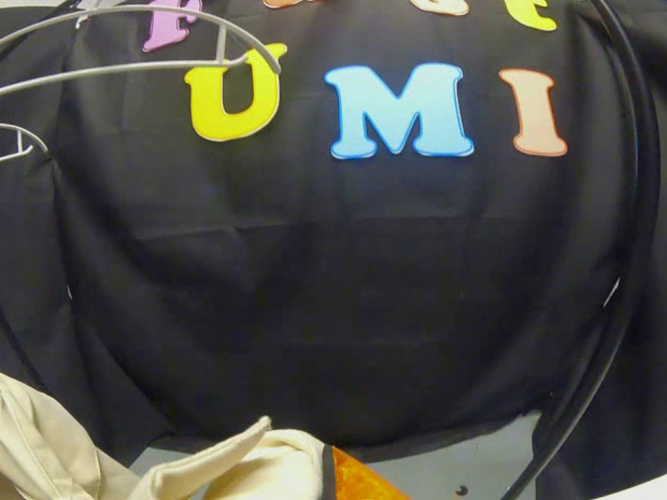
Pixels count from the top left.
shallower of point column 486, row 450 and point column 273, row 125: point column 273, row 125
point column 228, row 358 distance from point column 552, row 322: 993 mm
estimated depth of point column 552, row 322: 857 mm
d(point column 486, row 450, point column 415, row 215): 969 mm
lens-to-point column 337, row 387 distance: 945 mm
